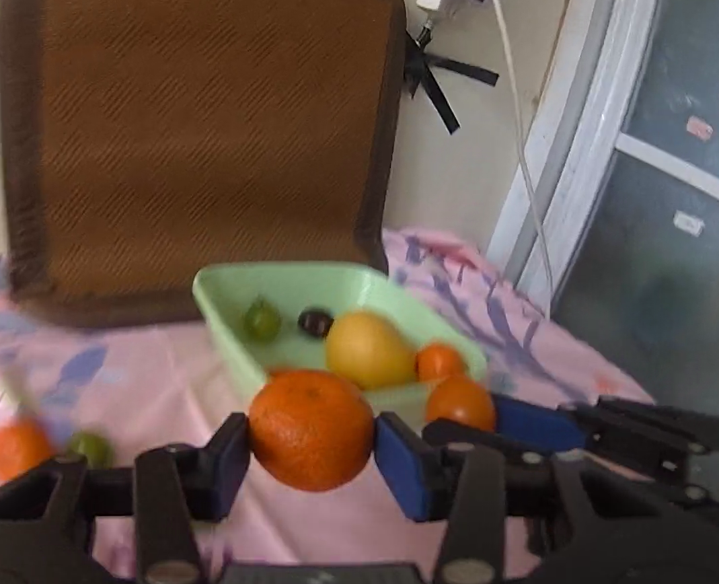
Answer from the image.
Query: How far apart are point (99, 252) and point (270, 558) in real space, point to point? Round it.
Result: 12 inches.
Query: From this vantage point, how far off is point (586, 108)? Round it.
Result: 25 inches.
Query: So how much further back is point (491, 52) than point (99, 252), then? Round it.
Result: 7 inches.
Query: Looking at this photo, what's the depth of point (496, 103)? Round it.
Result: 24 inches.
Query: So how far away from us is point (119, 192) in this picture? Round it.
Result: 15 inches.
Query: I'm trying to figure out if point (270, 558) or point (120, 196) is closer to the camera. Which?
Result: Point (270, 558).
Query: If I drew a straight line from point (120, 196) to point (491, 52), how long would it be? Round it.
Result: 18 inches.
